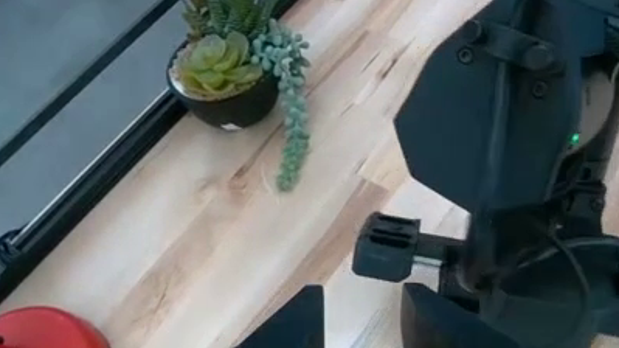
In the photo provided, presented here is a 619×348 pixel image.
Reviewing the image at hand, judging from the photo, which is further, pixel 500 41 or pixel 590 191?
pixel 590 191

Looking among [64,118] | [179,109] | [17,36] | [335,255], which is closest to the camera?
[335,255]

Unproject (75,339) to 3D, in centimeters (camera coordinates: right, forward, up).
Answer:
(-17.3, 36.4, -12.2)

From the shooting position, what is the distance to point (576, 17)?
179mm

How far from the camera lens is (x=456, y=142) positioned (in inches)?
7.49

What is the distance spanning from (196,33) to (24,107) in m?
1.802

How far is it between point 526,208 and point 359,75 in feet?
1.041

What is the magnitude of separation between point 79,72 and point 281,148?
1813 millimetres

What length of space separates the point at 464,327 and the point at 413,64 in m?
0.422

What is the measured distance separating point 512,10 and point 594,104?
4.8 cm

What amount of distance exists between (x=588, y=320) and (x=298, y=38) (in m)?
0.341

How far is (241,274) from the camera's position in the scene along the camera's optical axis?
15.37 inches

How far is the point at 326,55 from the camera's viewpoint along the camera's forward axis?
1.673ft

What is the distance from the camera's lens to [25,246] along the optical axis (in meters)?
0.434

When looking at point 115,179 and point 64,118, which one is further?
point 64,118

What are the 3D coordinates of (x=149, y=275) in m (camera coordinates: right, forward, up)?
(-0.131, 0.408, -0.083)

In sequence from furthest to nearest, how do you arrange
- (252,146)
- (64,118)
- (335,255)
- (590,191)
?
(64,118), (252,146), (335,255), (590,191)

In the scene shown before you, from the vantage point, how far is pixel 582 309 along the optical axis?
0.198m

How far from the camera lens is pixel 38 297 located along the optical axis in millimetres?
420

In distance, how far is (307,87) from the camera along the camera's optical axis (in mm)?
489

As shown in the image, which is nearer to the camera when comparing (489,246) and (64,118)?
(489,246)

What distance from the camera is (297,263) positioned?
38.5 centimetres

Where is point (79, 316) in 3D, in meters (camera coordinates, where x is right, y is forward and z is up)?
(-0.186, 0.401, -0.115)
